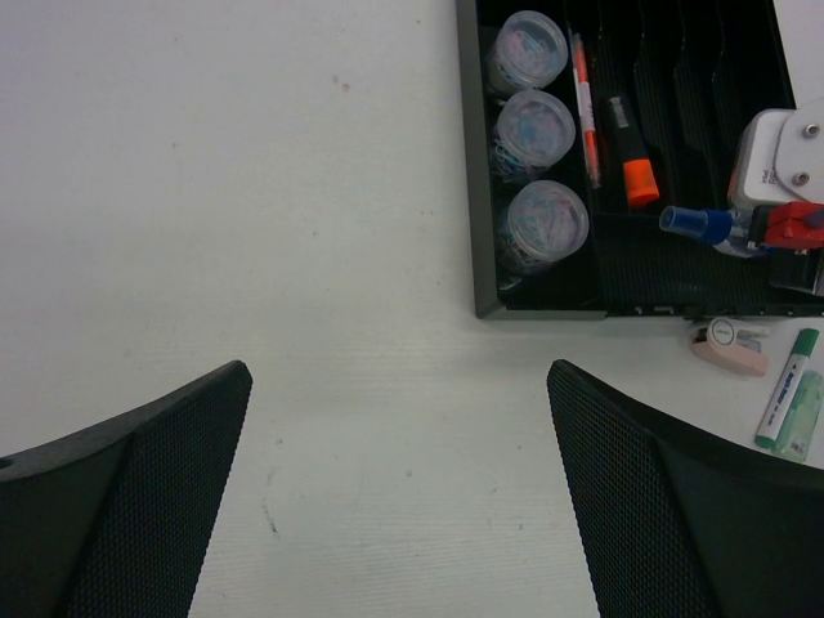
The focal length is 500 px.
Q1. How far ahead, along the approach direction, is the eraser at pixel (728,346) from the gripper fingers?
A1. 166 mm.

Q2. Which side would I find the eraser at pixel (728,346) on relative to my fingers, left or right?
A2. Right.

